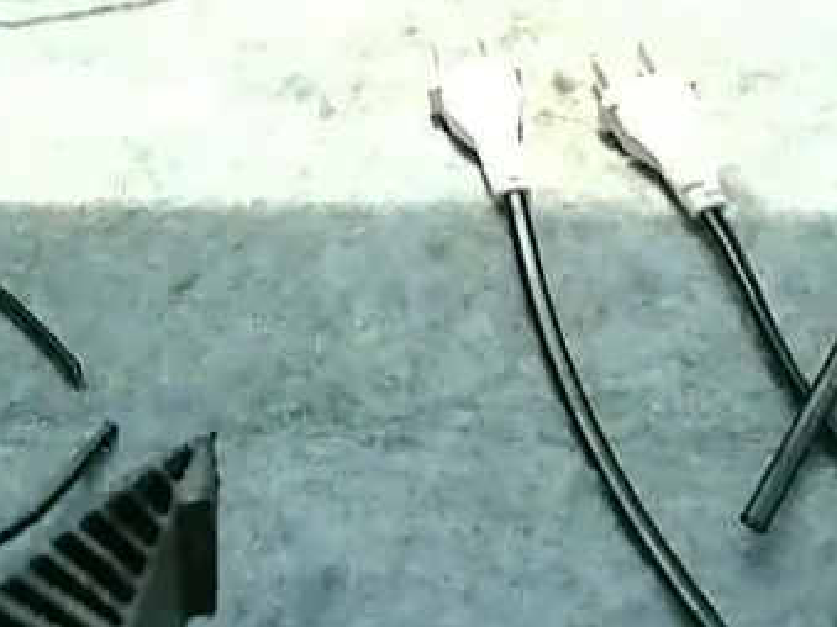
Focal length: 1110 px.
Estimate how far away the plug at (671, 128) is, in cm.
26.0
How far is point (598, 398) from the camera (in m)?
0.246
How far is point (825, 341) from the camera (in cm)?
24.4
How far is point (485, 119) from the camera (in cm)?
28.3
